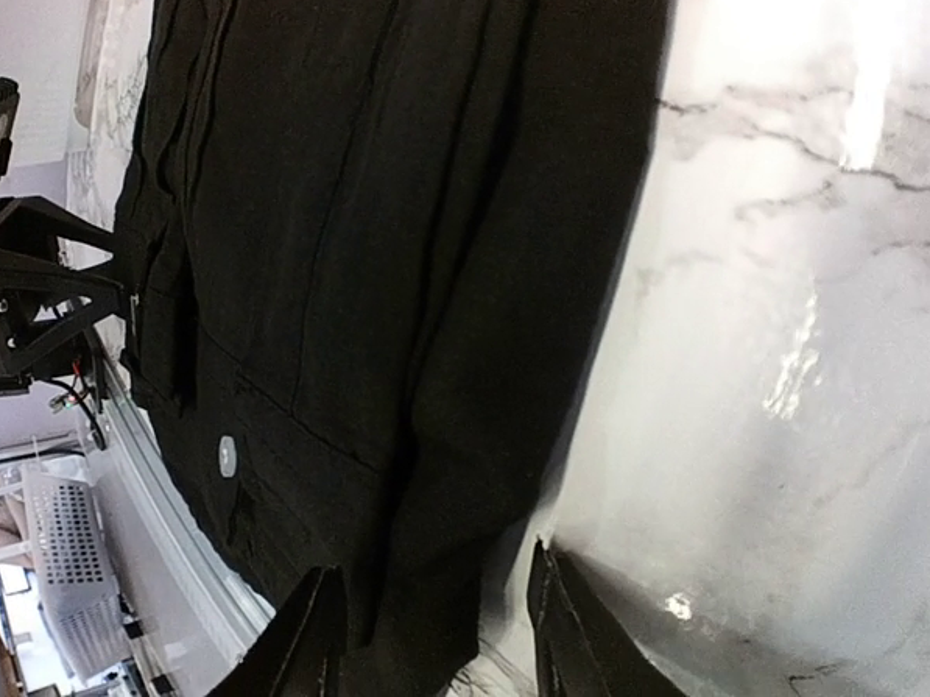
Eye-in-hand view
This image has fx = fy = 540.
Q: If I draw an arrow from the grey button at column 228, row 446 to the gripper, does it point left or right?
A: right
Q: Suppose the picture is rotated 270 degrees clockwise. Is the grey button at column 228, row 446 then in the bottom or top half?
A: bottom
